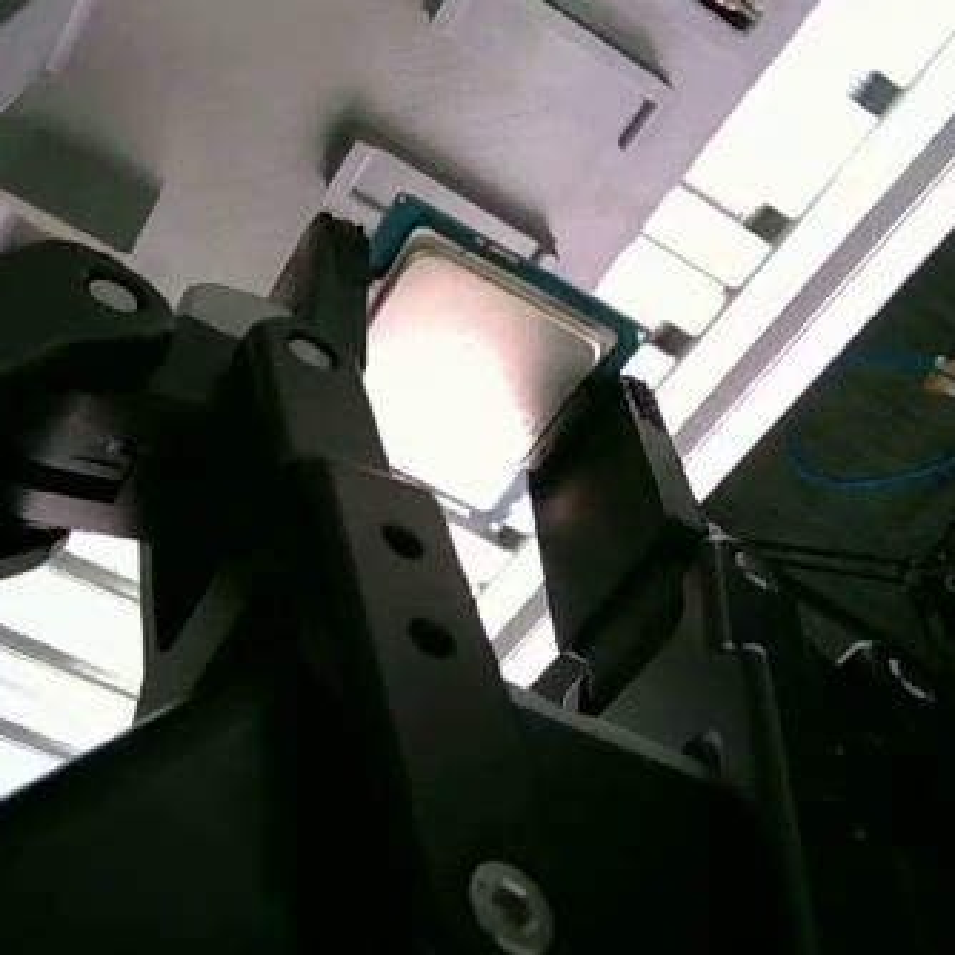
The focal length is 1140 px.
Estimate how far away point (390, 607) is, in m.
0.080
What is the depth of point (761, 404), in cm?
32.1
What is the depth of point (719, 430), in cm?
32.6
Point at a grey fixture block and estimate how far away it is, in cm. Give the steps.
Location: (590, 78)
Edge pixels: (528, 86), (571, 22)
Size in the image = sqrt((571 - 528)^2 + (86 - 22)^2) = 77 px
True size: about 1.7 cm
Distance = focal length * true size / size in the image = 1140 * 1.7 / 77 = 25.2 cm
